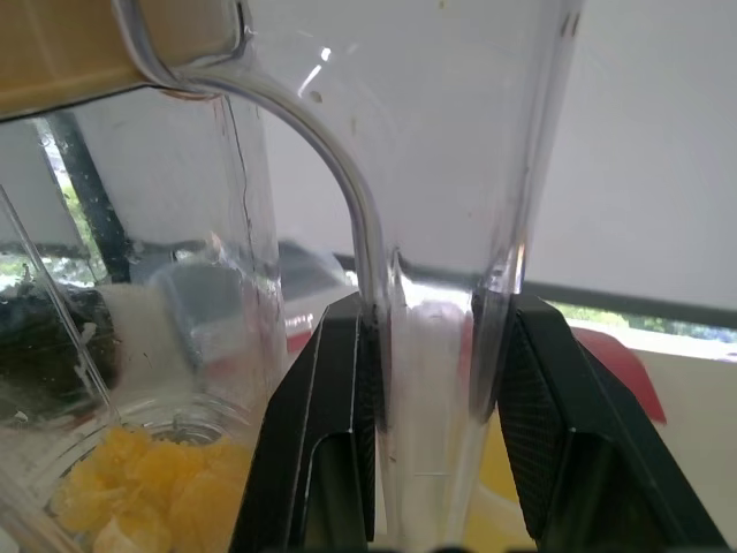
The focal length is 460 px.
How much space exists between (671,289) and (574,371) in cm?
69.4

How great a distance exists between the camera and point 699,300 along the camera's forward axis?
0.629m

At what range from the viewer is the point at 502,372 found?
3.16 inches

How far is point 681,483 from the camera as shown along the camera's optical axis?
0.057 metres

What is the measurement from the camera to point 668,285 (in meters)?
0.632

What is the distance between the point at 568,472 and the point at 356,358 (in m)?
0.033

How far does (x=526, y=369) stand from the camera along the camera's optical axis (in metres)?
0.070

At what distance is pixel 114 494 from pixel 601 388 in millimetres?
122

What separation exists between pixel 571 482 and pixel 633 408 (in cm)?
1.3

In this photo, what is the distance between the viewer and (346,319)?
0.076m

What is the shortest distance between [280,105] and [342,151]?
0.012 meters

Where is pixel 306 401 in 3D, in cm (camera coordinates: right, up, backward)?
(-0.8, -1.7, -6.4)

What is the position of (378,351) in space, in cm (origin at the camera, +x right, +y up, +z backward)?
(0.2, -1.3, -7.9)

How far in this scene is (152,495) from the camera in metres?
0.118

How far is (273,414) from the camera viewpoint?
0.206 ft

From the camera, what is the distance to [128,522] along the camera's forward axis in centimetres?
11.2

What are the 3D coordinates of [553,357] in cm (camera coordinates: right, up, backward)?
(2.8, -1.2, -6.8)
